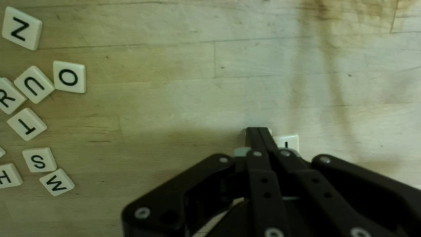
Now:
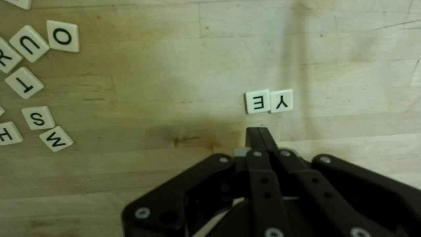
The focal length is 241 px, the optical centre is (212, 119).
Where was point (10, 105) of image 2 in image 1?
[11, 147]
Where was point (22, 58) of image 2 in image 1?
[26, 99]
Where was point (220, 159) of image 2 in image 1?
on the gripper
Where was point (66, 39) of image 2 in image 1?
[72, 80]
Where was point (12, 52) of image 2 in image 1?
[15, 93]
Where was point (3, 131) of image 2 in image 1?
[2, 173]
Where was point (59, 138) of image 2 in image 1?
[60, 182]
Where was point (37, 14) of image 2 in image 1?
[43, 55]
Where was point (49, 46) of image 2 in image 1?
[54, 87]
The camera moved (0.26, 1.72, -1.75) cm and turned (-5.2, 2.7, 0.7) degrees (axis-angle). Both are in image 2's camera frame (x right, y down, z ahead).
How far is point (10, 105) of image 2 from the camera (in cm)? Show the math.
Same point in image 1: (11, 147)
Lens distortion: small
Without the rotation = (11, 147) rotated by (5.2, -2.7, -0.7) degrees = (-7, 128)
Parallax in y = 128 - 105 = 23 px
Pixels from centre = 128 - 119 = 9 px
Depth = (focal length * move down - pixels from centre * move ahead) / parallax = (241 * 1.72 - 9 * (-1.75)) / 23 = (414.52 - (-15.75)) / 23 = 430.27 / 23 = 18.7 cm
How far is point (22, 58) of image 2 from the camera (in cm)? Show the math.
Same point in image 1: (26, 99)
Lens distortion: small
Without the rotation = (26, 99) rotated by (5.2, -2.7, -0.7) degrees = (4, 78)
Parallax in y = 78 - 58 = 20 px
Pixels from centre = 78 - 119 = -41 px
Depth = (focal length * move down - pixels from centre * move ahead) / parallax = (241 * 1.72 - (-41) * (-1.75)) / 20 = (414.52 - 71.75) / 20 = 342.77 / 20 = 17.1 cm
